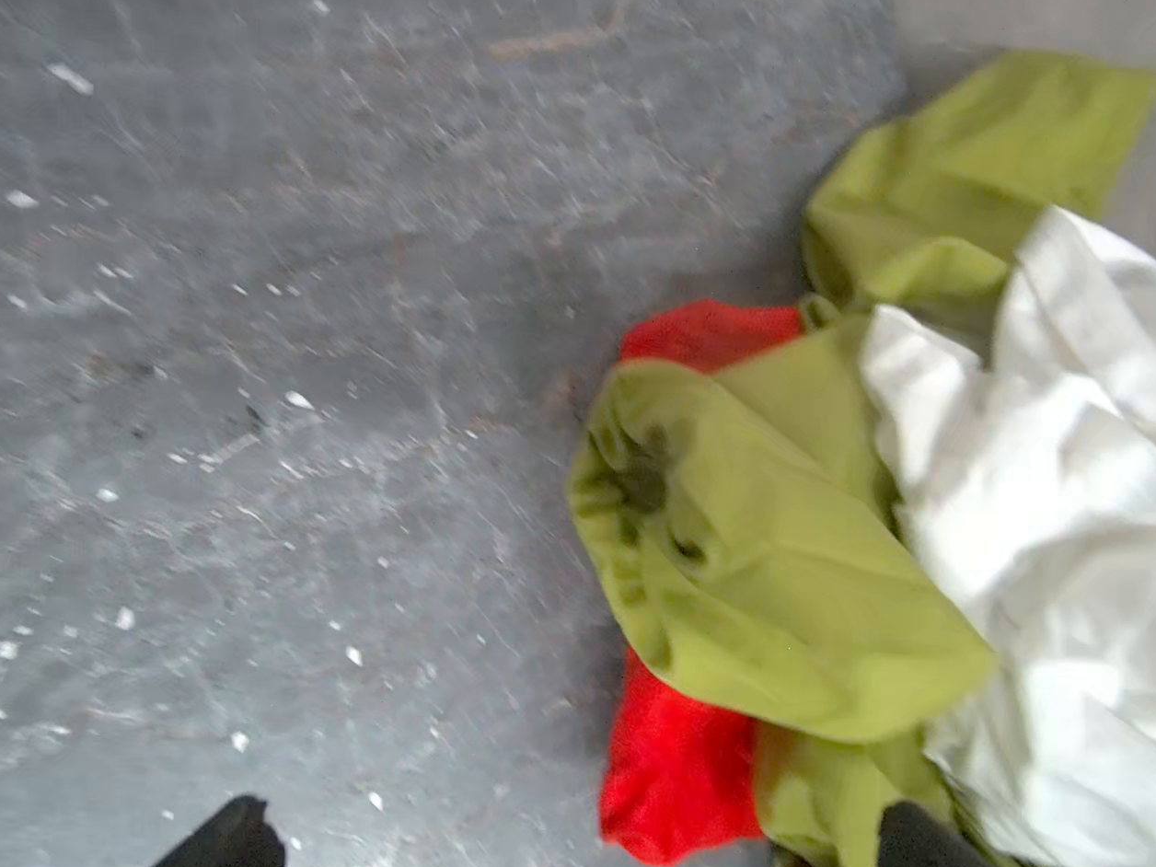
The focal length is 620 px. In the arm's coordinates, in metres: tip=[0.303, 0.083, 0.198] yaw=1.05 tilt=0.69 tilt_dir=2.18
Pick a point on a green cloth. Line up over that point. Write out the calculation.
Green cloth: at (778, 606)
Going straight down, the gripper lands at: (427, 659)
Gap right in the picture: about 0.080 m
Gap up in the picture: about 0.027 m
Picture right, in the arm's axes = (cos(yaw), sin(yaw)) = (cos(1.05), sin(1.05)) = (0.498, 0.867)
Picture up, in the arm's axes = (-sin(yaw), cos(yaw)) = (-0.867, 0.498)
Move = gap right * picture right + gap up * picture up = 0.080 * (0.498, 0.867) + 0.027 * (-0.867, 0.498) = (0.016, 0.083) m
New position = tip + move = (0.303, 0.083) + (0.016, 0.083) = (0.319, 0.166) m
Distance to move = sqrt(0.016^2 + 0.083^2) = 0.085 m
Lined up already (within 0.02 m)? 0.085 >= 0.02, so no
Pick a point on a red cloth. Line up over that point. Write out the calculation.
Red cloth: at (674, 805)
Going straight down, the gripper lands at: (427, 659)
Gap right in the picture: about 0.084 m
Gap up in the picture: about -0.046 m
Picture right, in the arm's axes = (cos(yaw), sin(yaw)) = (cos(1.05), sin(1.05)) = (0.498, 0.867)
Picture up, in the arm's axes = (-sin(yaw), cos(yaw)) = (-0.867, 0.498)
Move = gap right * picture right + gap up * picture up = 0.084 * (0.498, 0.867) + (-0.046) * (-0.867, 0.498) = (0.082, 0.050) m
New position = tip + move = (0.303, 0.083) + (0.082, 0.050) = (0.385, 0.133) m
Distance to move = sqrt(0.082^2 + 0.050^2) = 0.096 m
Lined up already (within 0.02 m)? 0.096 >= 0.02, so no
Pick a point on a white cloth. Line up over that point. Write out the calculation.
White cloth: at (1091, 464)
Going straight down, the gripper lands at: (427, 659)
Gap right in the picture: about 0.221 m
Gap up in the picture: about 0.071 m
Picture right, in the arm's axes = (cos(yaw), sin(yaw)) = (cos(1.05), sin(1.05)) = (0.498, 0.867)
Picture up, in the arm's axes = (-sin(yaw), cos(yaw)) = (-0.867, 0.498)
Move = gap right * picture right + gap up * picture up = 0.221 * (0.498, 0.867) + 0.071 * (-0.867, 0.498) = (0.049, 0.227) m
New position = tip + move = (0.303, 0.083) + (0.049, 0.227) = (0.352, 0.310) m
Distance to move = sqrt(0.049^2 + 0.227^2) = 0.232 m
Lined up already (within 0.02 m)? 0.232 >= 0.02, so no
